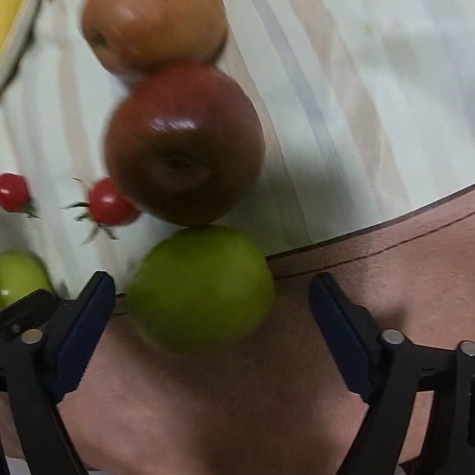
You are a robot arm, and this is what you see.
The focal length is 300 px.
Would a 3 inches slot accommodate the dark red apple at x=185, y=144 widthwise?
yes
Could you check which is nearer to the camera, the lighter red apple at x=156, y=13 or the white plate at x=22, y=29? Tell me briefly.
Closer: the lighter red apple
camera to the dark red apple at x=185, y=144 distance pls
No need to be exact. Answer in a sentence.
The dark red apple at x=185, y=144 sits about 4 inches away.
